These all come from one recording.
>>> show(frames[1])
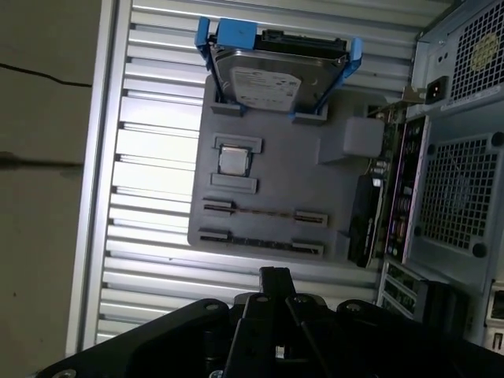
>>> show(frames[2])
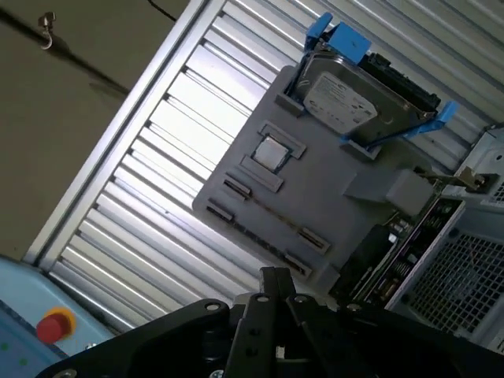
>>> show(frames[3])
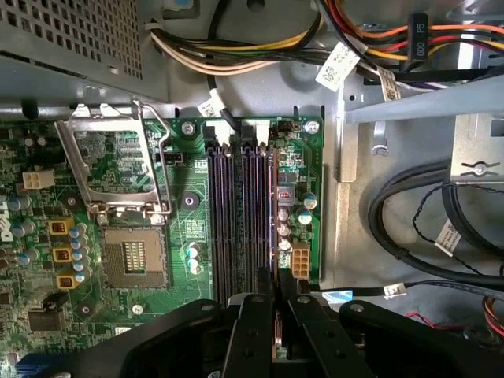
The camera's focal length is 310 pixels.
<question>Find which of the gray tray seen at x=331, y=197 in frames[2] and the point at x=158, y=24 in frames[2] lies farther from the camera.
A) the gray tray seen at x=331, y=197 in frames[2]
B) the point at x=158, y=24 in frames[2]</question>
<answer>B</answer>
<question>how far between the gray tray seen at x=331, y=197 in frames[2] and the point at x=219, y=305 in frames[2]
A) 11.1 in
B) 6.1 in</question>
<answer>A</answer>
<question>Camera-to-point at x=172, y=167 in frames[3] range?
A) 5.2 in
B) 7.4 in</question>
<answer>B</answer>
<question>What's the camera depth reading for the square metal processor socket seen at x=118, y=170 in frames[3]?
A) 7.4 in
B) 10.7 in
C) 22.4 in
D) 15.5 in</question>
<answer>A</answer>
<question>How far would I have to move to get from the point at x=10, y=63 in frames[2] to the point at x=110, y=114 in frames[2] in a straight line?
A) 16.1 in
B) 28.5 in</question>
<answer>A</answer>
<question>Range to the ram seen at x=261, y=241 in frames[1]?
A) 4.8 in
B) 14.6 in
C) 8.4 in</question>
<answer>B</answer>
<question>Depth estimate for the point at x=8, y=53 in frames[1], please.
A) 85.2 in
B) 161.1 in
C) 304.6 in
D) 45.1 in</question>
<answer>D</answer>
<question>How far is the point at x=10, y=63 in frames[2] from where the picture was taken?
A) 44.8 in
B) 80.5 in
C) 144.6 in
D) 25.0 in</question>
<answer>A</answer>
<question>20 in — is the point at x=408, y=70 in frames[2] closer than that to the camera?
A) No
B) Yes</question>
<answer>B</answer>
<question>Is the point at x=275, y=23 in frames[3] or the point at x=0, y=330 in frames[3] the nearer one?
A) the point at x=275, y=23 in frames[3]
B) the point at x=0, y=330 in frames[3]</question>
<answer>A</answer>
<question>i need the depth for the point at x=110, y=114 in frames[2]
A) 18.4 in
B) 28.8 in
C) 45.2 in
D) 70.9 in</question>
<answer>C</answer>
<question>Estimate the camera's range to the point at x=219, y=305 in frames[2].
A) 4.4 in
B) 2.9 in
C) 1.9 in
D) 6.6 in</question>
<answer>A</answer>
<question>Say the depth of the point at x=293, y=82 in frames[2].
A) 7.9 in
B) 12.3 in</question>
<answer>B</answer>
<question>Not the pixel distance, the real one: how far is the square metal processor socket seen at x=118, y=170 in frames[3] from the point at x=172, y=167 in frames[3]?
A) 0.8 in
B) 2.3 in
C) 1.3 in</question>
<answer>C</answer>
